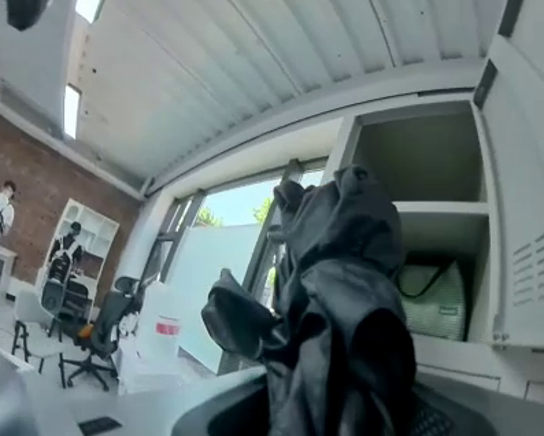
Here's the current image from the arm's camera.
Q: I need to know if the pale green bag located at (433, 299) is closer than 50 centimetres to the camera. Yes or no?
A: Yes
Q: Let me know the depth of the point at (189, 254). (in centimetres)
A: 241.3
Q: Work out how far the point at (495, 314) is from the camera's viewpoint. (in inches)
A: 4.1
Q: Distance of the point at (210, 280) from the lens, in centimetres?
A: 190.5
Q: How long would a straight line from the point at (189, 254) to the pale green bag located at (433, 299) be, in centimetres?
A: 247.2
